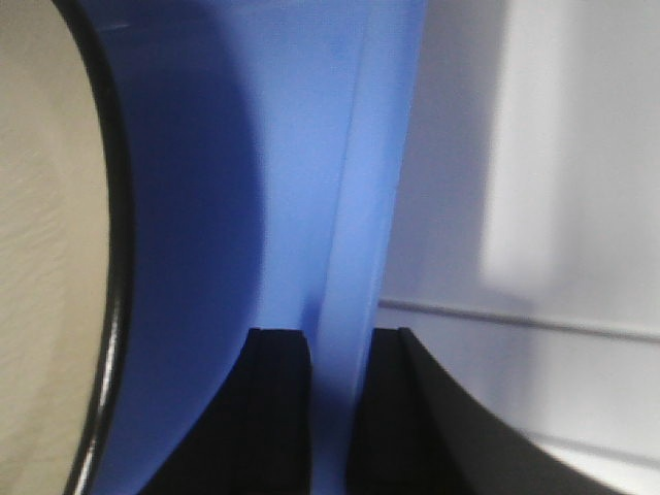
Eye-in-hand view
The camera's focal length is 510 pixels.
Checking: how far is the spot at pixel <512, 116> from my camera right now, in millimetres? about 162 millimetres
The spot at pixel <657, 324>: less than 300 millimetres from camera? yes
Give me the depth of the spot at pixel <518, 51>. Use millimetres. about 165 millimetres
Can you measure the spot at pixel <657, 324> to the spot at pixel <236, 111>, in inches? about 5.5 inches
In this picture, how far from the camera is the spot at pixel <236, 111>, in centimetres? about 17.1 centimetres
